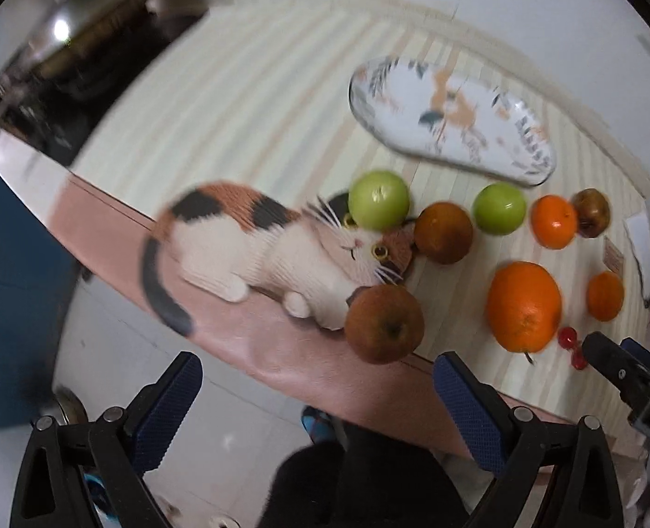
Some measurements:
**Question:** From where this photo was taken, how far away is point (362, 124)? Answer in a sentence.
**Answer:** In camera coordinates, point (362, 124) has a depth of 28.0 cm.

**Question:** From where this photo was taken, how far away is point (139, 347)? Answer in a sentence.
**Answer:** In camera coordinates, point (139, 347) has a depth of 96.9 cm.

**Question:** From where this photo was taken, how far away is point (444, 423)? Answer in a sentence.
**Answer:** In camera coordinates, point (444, 423) has a depth of 21.5 cm.

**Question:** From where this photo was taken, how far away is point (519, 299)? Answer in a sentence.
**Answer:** In camera coordinates, point (519, 299) has a depth of 19.5 cm.

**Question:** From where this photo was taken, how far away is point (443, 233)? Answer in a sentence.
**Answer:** In camera coordinates, point (443, 233) has a depth of 21.2 cm.

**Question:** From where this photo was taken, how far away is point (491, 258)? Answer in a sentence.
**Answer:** In camera coordinates, point (491, 258) has a depth of 24.9 cm.

